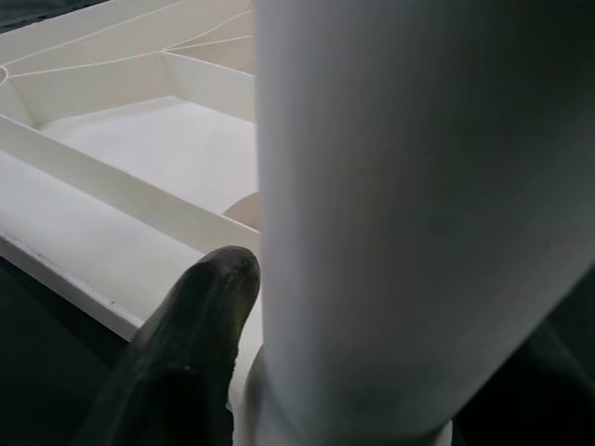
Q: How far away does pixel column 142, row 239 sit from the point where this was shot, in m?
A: 0.162 m
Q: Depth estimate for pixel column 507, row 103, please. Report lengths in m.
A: 0.039 m
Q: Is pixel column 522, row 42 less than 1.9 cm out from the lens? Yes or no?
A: no
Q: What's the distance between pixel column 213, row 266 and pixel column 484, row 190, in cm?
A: 5.2 cm
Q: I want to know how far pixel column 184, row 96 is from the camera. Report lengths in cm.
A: 26.0 cm
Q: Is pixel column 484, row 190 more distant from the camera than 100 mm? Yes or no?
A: no
